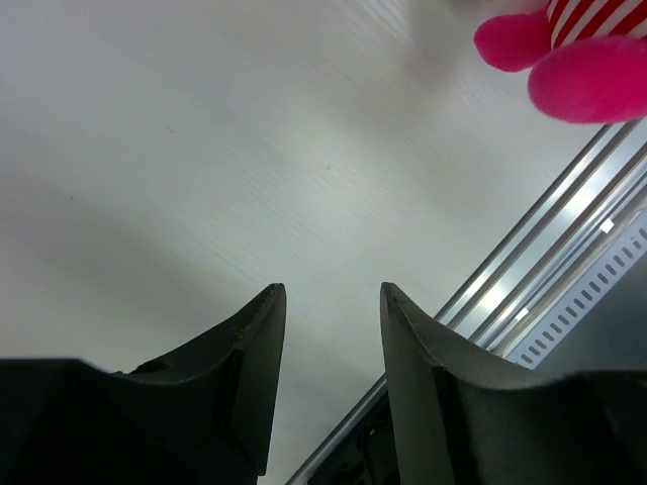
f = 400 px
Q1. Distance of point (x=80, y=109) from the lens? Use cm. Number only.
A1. 26.1

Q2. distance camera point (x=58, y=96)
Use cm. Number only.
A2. 25.6

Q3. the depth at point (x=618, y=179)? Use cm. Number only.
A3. 35.2

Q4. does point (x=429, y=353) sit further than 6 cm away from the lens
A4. yes

